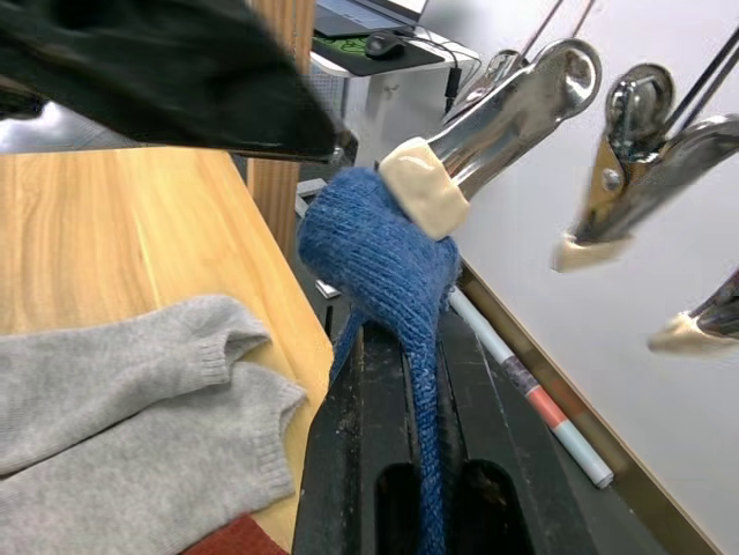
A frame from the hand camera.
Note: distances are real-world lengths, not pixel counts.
Q1. Tell me the distance between the point at [202, 94] and the point at [232, 364]. A rough figure will do.
A1. 23cm.

Q2. Please report the distance between the lens and the point at [202, 94]. A rough figure will do.
A2. 7cm.

Q3. please estimate depth for the point at [231, 347]
A rough figure will do.
A3. 29cm.

Q4. closest to cam between the point at [64, 468] and the point at [386, 424]?
A4. The point at [386, 424].

Q5. Depth reading at the point at [232, 364]? A rough figure will do.
A5. 28cm.

Q6. I wonder if the point at [430, 502] is further away from the camera than the point at [241, 367]. Write 1 for yes and 0 for no.
A6. 0

Q7. How far is the point at [430, 502] located from the point at [241, 367]? A rough figure will do.
A7. 24cm.

Q8. Please estimate how far the point at [231, 347] lies from the point at [386, 424]. A rough figure will do.
A8. 25cm.

